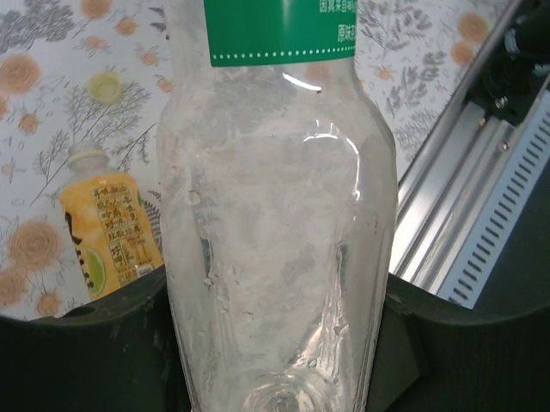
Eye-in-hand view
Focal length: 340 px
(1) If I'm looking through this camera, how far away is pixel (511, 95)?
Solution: About 15.0 inches
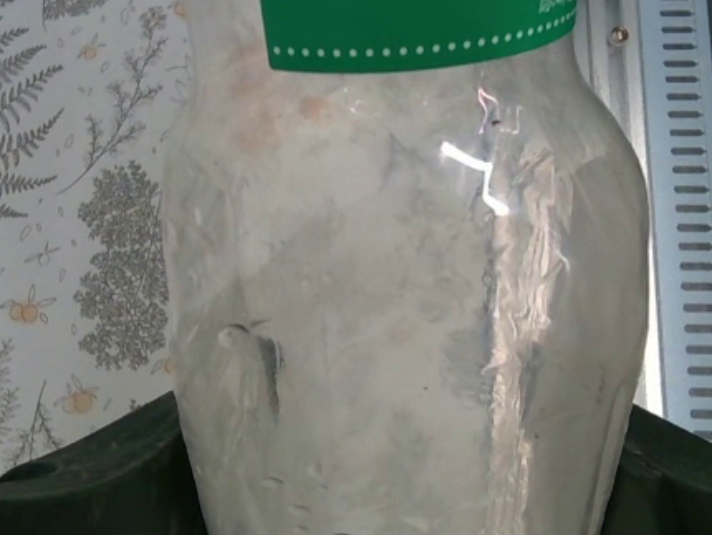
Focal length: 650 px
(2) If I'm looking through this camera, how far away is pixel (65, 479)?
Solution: About 2.7 inches
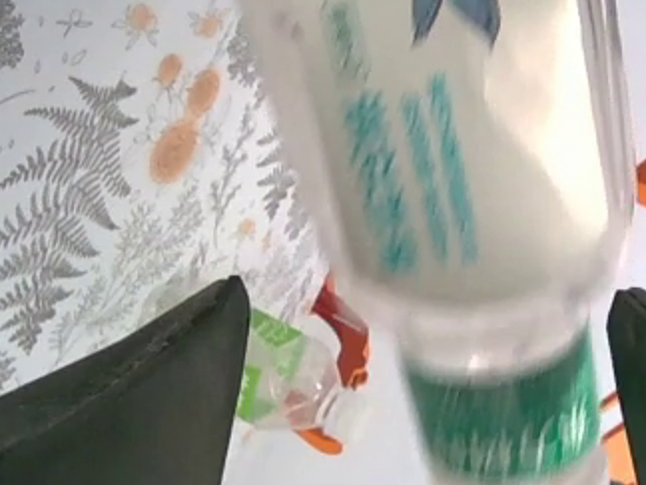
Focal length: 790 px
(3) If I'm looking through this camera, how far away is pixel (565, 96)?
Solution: About 4.6 inches
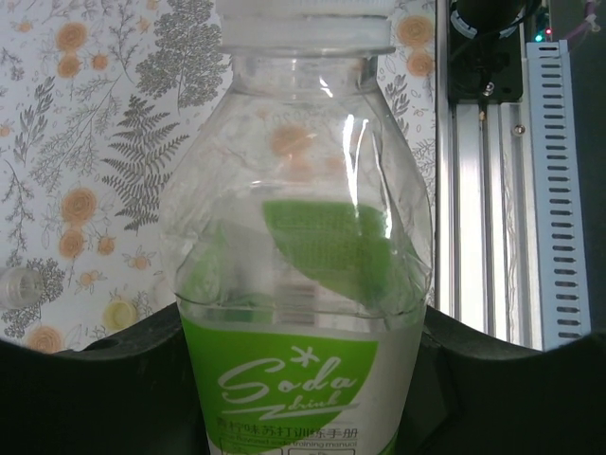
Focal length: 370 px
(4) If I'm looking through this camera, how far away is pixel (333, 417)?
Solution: About 3.1 inches
